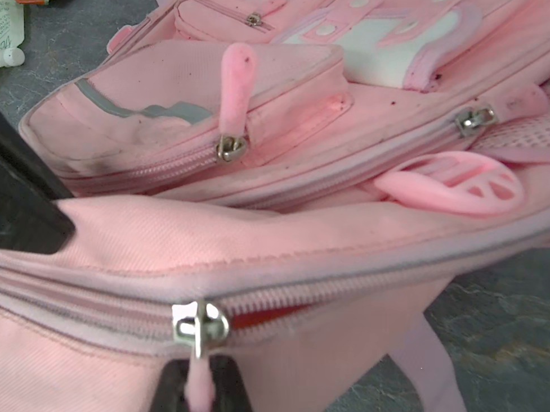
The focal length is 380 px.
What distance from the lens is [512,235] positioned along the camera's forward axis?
0.123m

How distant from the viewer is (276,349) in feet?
0.341

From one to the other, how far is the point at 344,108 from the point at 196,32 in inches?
7.54

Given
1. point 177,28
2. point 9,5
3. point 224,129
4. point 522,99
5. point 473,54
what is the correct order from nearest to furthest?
point 224,129, point 522,99, point 473,54, point 177,28, point 9,5

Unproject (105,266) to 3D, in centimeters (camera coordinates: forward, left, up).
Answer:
(9.2, 4.4, -1.5)

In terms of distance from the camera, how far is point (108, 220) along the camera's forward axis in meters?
0.095

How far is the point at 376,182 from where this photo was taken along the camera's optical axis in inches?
5.83

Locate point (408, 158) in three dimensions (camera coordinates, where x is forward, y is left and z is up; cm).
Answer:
(15.2, -4.7, 1.7)

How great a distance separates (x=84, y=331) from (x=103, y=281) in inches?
0.61

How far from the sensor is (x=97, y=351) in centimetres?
9.5

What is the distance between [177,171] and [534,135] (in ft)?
0.431

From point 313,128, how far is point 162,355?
4.13 inches

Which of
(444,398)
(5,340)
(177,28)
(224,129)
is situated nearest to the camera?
(5,340)

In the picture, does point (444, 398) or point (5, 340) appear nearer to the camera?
point (5, 340)

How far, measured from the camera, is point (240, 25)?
0.304 metres

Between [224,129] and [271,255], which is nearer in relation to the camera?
[271,255]

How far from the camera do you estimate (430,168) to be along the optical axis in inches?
5.80

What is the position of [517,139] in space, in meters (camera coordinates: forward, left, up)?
(0.159, -0.087, 0.024)

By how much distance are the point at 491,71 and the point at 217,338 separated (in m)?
0.167

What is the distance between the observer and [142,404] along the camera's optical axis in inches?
3.70

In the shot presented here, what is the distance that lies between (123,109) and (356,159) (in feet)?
0.342

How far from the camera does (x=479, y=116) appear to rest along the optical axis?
163 mm

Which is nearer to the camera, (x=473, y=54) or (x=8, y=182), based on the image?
(x=8, y=182)
